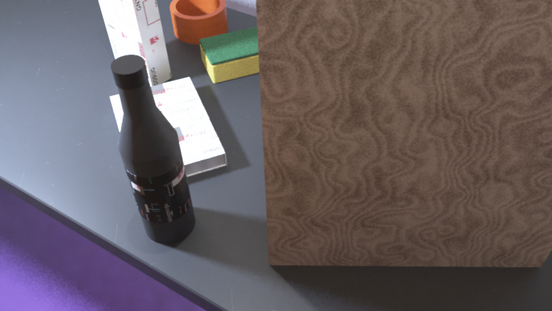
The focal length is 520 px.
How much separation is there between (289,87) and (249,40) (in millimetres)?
444

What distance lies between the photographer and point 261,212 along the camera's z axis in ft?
2.076

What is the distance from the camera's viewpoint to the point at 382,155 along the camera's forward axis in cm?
45.3

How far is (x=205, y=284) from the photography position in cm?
56.5

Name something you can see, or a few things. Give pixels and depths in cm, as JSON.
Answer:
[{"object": "bottle", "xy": [151, 156], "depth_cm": 50.3}, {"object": "sponge", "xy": [231, 54], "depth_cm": 79.7}]

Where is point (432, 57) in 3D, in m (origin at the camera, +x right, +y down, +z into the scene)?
(0.115, -0.071, 0.380)

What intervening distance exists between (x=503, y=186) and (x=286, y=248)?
224 mm

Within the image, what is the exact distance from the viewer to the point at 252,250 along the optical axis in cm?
59.4

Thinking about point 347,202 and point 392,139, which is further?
point 347,202

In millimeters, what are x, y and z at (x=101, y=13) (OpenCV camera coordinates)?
(-325, -263, 967)

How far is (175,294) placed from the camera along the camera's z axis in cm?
132.4

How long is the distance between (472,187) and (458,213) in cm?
3.9

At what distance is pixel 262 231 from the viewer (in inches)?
24.12

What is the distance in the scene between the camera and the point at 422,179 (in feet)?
1.555

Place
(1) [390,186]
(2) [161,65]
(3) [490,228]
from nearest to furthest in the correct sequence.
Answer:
(1) [390,186], (3) [490,228], (2) [161,65]

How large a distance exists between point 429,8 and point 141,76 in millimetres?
248

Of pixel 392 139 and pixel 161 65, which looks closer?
pixel 392 139

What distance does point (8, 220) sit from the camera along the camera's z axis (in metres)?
1.500
